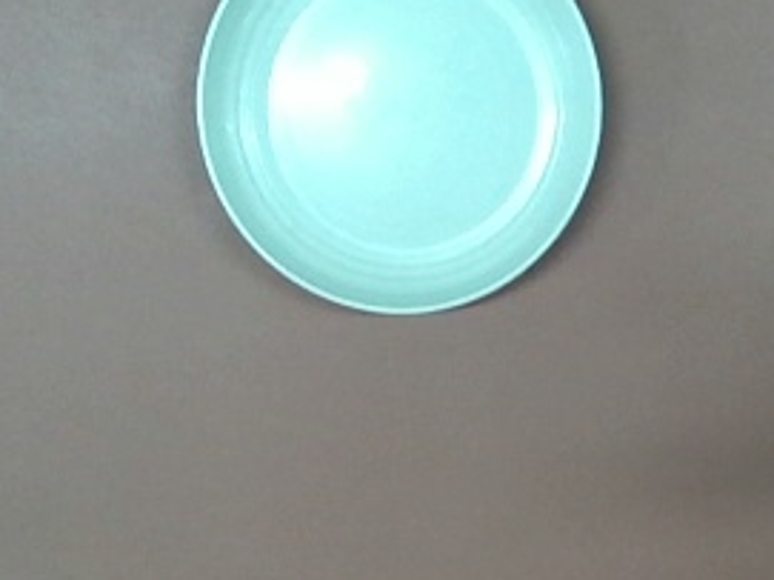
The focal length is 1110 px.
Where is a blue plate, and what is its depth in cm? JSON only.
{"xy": [401, 67], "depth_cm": 55.9}
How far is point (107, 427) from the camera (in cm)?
61.1
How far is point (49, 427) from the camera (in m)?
0.612
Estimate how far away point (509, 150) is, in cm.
56.6
